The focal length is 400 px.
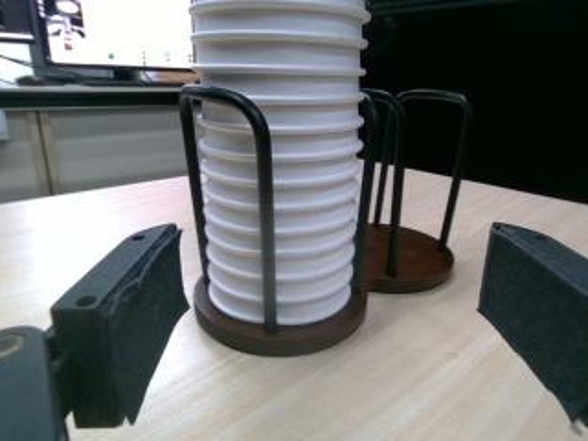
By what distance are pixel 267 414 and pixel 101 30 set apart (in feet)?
5.561

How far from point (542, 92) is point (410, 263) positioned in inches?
23.46

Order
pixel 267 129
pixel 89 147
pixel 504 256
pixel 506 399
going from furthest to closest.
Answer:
pixel 89 147 > pixel 506 399 > pixel 267 129 > pixel 504 256

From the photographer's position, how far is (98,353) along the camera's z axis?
0.063 metres

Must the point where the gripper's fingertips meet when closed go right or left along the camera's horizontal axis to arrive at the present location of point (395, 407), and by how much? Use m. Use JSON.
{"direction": "right", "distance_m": 0.037}

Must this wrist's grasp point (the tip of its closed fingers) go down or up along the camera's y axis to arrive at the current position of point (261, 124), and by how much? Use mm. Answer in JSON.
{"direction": "up", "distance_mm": 47}

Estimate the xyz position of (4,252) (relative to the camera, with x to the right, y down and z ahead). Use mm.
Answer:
(-231, 26, 315)

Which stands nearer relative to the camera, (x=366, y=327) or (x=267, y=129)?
(x=267, y=129)

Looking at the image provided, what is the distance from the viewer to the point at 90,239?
0.346 meters

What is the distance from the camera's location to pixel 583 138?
0.663 meters

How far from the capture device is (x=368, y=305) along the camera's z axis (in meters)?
0.256

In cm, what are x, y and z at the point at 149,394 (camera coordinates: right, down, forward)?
(-6.6, 7.9, 18.1)

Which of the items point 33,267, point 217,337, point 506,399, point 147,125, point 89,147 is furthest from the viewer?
point 147,125

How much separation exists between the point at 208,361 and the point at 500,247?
158mm

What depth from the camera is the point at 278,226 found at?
0.193m

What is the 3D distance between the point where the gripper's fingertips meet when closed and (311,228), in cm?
8.2

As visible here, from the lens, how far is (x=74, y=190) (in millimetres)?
1400

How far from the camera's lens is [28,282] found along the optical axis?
271 millimetres

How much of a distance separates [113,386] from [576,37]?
0.828 metres

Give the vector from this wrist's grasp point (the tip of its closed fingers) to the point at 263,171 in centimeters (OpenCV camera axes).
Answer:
(-2.2, -2.8, 5.7)

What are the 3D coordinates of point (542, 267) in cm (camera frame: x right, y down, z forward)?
(4.9, 0.9, 7.9)

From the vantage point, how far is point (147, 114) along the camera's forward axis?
59.05 inches

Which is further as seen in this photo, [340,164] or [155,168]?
[155,168]

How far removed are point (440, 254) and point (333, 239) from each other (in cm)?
13.7

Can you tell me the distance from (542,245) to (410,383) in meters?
0.130

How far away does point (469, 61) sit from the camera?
793mm

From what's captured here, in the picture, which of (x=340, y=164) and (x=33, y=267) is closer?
(x=340, y=164)
